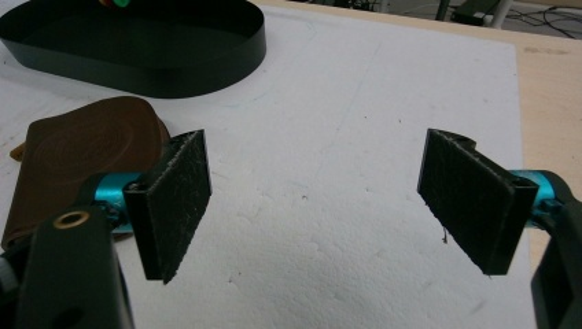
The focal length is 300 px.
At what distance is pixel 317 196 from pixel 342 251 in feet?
0.121

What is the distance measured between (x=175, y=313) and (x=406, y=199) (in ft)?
0.447

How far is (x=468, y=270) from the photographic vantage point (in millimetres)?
144

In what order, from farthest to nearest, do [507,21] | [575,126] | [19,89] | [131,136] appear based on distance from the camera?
1. [507,21]
2. [19,89]
3. [575,126]
4. [131,136]

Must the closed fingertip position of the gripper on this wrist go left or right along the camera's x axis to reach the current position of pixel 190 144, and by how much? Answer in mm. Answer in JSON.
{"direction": "left", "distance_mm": 41}

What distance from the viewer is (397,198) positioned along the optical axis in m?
0.175

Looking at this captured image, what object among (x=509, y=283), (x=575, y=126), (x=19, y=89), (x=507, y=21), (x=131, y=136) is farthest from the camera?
(x=507, y=21)

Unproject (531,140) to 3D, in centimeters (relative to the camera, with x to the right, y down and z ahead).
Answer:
(16.3, -1.7, 19.9)

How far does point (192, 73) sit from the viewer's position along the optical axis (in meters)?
0.240

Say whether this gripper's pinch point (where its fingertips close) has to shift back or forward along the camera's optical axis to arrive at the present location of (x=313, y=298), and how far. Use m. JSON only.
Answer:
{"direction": "forward", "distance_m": 0.028}

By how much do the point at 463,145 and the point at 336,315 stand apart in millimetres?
92

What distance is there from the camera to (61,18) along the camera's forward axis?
37.0 cm

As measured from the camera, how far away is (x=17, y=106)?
10.12 inches

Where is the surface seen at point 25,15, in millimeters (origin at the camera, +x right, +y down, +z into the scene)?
(-303, -172, 340)

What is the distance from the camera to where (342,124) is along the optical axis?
0.221m

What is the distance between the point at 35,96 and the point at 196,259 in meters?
0.240

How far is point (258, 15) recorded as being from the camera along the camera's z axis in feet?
0.976

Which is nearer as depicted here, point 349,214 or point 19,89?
point 349,214

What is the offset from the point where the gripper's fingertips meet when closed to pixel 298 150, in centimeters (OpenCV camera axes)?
(-0.3, -1.9, 9.3)

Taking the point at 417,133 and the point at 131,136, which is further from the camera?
the point at 417,133

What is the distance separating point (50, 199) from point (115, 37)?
0.259 m

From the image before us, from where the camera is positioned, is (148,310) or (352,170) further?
(352,170)

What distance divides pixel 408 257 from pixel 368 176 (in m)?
0.055

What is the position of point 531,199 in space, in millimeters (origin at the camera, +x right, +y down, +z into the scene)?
(57, 8, 70)

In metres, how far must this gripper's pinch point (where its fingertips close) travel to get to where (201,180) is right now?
0.041

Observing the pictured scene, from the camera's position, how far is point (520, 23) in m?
1.598

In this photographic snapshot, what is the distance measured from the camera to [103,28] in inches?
14.00
